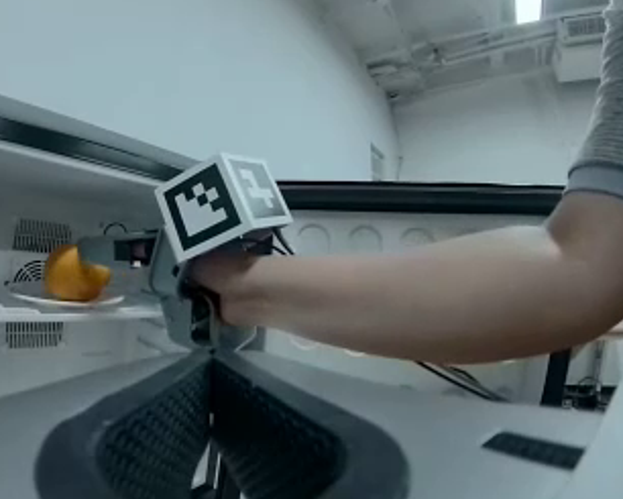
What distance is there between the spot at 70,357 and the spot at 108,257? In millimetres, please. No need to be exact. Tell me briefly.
Around 297 mm, point to point.

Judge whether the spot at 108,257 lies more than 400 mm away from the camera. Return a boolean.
false

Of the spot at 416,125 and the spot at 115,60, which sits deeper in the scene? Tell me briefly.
Farther: the spot at 416,125

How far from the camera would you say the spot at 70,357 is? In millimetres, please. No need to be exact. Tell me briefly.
The depth is 383 mm.

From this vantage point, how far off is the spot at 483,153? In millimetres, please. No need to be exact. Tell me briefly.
Looks like 3346 mm.

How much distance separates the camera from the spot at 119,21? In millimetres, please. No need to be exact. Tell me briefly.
It's about 737 mm away.

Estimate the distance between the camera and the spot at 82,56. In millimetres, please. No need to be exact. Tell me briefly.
653 mm.

